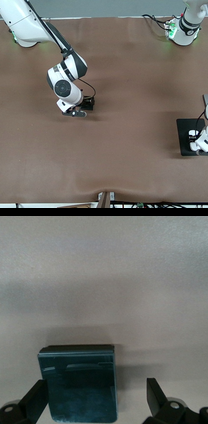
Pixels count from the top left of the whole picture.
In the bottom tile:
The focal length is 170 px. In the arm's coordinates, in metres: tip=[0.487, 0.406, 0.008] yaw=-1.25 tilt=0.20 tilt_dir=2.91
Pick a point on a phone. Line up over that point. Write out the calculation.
Phone: pixel (79, 387)
Where the gripper would land: (97, 381)
Gap right in the picture ~ -0.014 m
Gap up in the picture ~ 0.003 m
Picture right, in the arm's axes = (cos(yaw), sin(yaw)) = (cos(-1.25), sin(-1.25)) = (0.315, -0.949)
Picture up, in the arm's axes = (-sin(yaw), cos(yaw)) = (0.949, 0.315)
Move = gap right * picture right + gap up * picture up = -0.014 * (0.315, -0.949) + 0.003 * (0.949, 0.315) = (-0.002, 0.014) m
New position = tip + move = (0.487, 0.406) + (-0.002, 0.014) = (0.485, 0.420) m
Length of the move = sqrt((-0.002)**2 + 0.014**2) = 0.014 m
Lined up before moving (within 0.02 m)? 0.014 < 0.02, so yes
